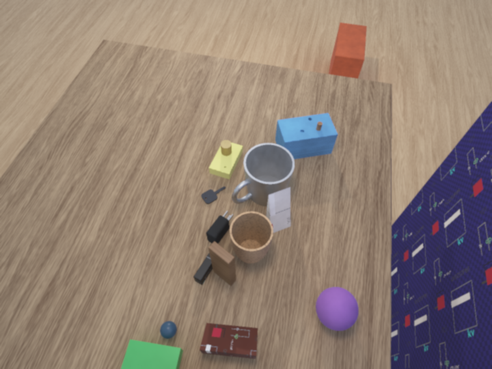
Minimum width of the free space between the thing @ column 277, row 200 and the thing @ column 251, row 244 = 1.0 in
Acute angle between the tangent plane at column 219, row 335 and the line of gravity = 49 deg
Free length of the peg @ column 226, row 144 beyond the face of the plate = 1.0 in
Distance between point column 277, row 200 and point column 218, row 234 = 4.9 in
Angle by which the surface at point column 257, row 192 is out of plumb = 5 deg
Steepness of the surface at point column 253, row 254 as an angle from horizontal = 89 deg
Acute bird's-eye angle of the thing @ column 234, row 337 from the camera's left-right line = 5 deg
